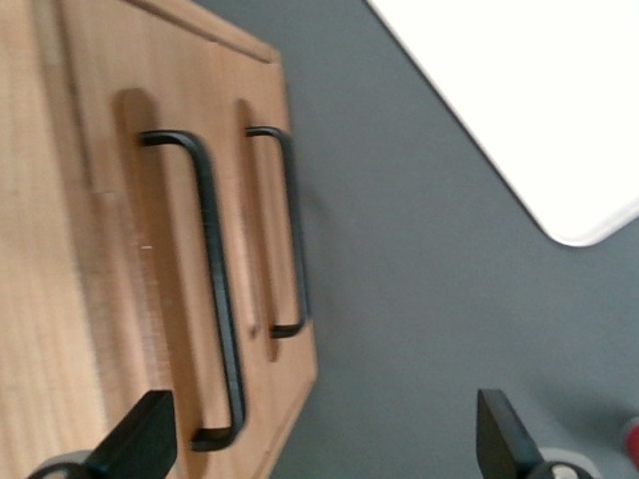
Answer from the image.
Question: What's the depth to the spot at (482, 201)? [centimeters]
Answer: 49 cm

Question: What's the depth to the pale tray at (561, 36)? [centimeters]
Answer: 44 cm

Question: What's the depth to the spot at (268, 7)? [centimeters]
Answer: 50 cm

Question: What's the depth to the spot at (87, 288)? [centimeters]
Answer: 21 cm

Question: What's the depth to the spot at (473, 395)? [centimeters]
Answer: 54 cm

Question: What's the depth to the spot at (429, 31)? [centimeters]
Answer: 47 cm

